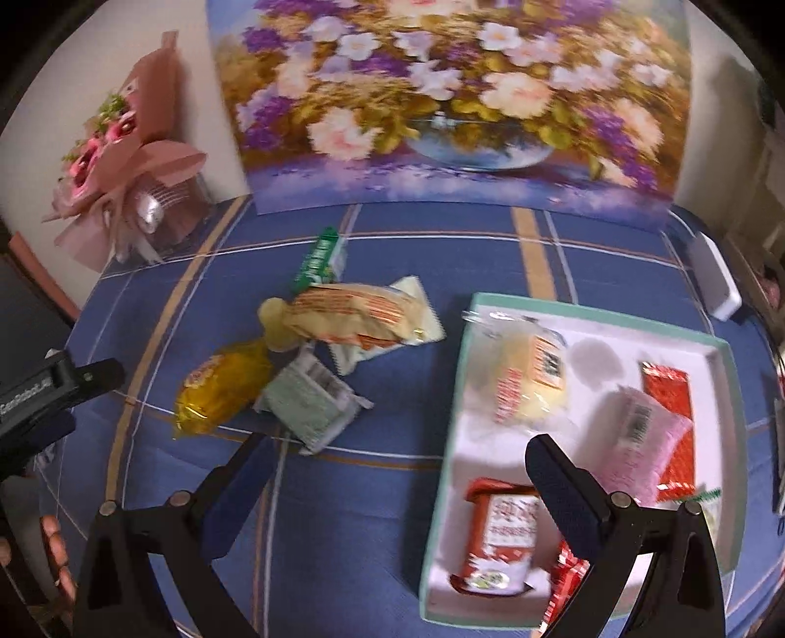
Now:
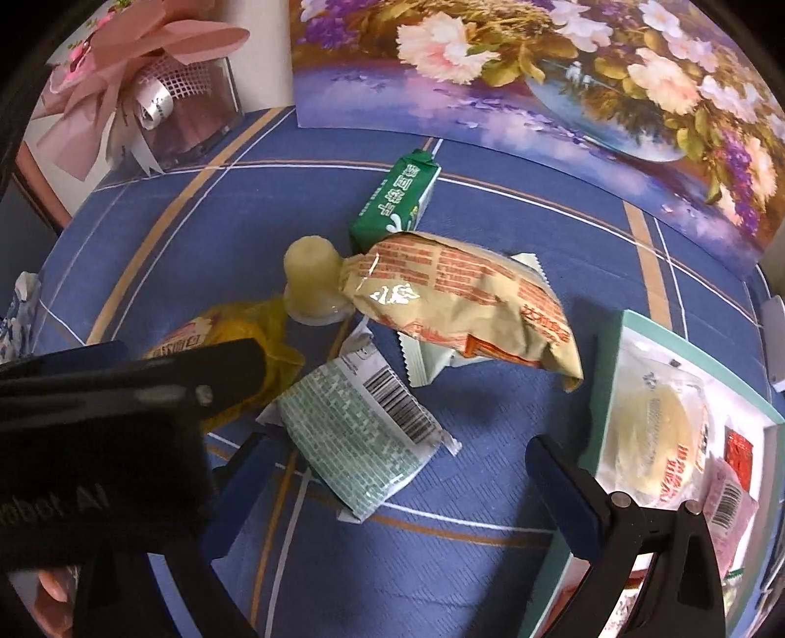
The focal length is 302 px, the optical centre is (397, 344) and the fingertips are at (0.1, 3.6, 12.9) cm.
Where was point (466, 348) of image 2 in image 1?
[361, 343]
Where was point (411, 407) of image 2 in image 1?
[332, 380]
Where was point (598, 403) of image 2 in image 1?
[459, 360]
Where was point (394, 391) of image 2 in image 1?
[322, 373]
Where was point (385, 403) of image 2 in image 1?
[318, 380]
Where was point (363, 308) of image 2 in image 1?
[300, 332]
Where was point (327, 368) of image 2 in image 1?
[286, 368]
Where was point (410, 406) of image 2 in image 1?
[331, 379]
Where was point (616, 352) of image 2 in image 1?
[470, 323]
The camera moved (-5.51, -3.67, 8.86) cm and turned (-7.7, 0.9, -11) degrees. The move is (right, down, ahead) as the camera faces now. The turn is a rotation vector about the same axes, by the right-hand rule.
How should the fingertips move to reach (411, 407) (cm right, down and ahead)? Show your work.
Match in image 1: (332, 380)
Lens distortion: small
With the camera's turn undone = (332, 380) rotated by (7.7, -0.9, 11) degrees = (326, 326)
Disparity in x = 326 - 411 = -85 px
Pixels from centre = 326 - 397 = -71 px
Depth = (focal length * move right - pixels from centre * move ahead) / disparity = (302 * (-5.51) - (-71) * 8.86) / (-85) = (-1664.02 - (-629.06)) / (-85) = -1034.96 / (-85) = 12.2 cm
Right of the camera = (x - centre x) * depth / focal length = (411 - 397) * 12.2 / 302 = 0.6 cm
Down from the camera = (y - centre y) * depth / focal length = (407 - 344) * 12.2 / 302 = 2.5 cm
Offset = (right, down, depth) - fingertips = (0.6, 2.5, 12.2) - (0.1, 3.6, 12.9) = (0.5, -1.1, -0.7) cm
Between the fingers? maybe
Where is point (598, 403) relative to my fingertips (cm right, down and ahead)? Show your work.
Match in image 1: (459, 360)
Lens distortion: too large to triangulate
Estimated depth ~ 12.3 cm
Right of the camera ~ 9.9 cm
Down from the camera ~ 2.9 cm
Offset = (right, down, depth) - fingertips = (9.9, 2.9, 12.3) - (0.1, 3.6, 12.9) = (9.8, -0.7, -0.6) cm
Between the fingers? no
